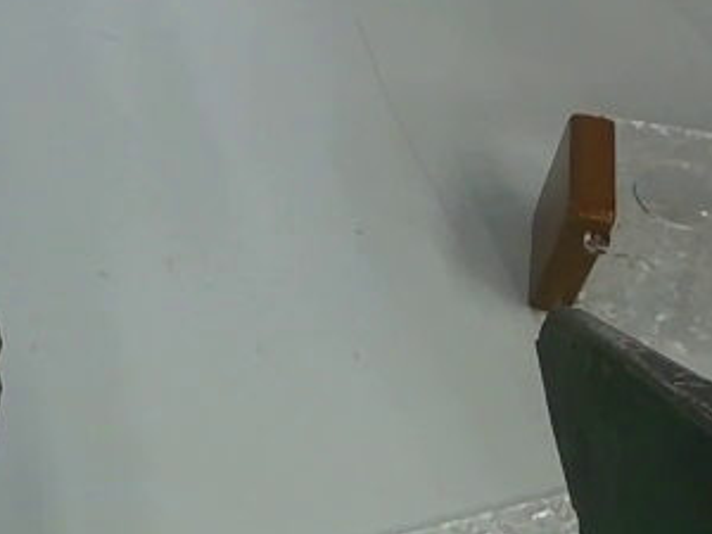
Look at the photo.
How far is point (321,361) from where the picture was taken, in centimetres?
41.8cm
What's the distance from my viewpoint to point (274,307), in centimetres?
43.1cm
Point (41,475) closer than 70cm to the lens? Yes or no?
yes
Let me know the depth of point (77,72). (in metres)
0.504m
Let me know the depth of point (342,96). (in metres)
0.508m
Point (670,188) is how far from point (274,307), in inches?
7.4in
